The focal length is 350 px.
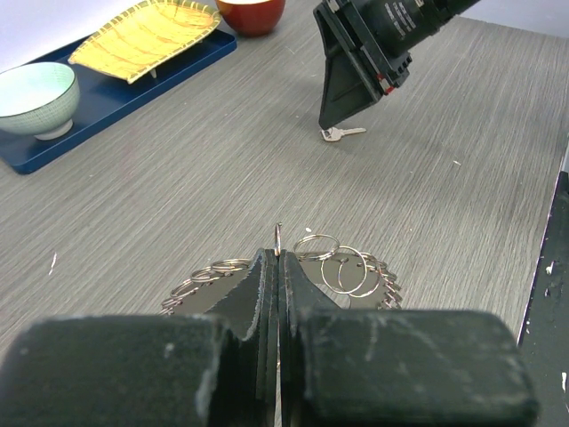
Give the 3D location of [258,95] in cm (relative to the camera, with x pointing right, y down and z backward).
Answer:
(-3.6, -16.0, -46.7)

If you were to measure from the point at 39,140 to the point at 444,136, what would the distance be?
48.7 centimetres

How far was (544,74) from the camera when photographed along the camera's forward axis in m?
0.474

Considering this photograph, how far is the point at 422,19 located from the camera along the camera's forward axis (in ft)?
0.899

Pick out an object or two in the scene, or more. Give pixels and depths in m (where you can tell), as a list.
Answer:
- keyring (342, 268)
- table (179, 178): 0.380 m

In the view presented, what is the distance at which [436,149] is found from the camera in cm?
39.2

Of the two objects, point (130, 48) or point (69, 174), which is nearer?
point (69, 174)

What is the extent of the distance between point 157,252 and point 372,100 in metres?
0.245

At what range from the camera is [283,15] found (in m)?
0.609

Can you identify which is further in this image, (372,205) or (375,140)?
(375,140)

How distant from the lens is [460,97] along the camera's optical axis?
0.449 metres

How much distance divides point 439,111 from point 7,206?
0.506 m

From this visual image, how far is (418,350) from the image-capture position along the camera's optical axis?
3.2 centimetres

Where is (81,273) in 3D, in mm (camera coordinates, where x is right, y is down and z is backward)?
(-185, 53, -314)

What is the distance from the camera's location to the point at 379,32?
294mm

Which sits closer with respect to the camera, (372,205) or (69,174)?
(372,205)

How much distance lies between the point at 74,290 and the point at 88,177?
142mm

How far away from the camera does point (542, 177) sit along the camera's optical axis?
0.361m
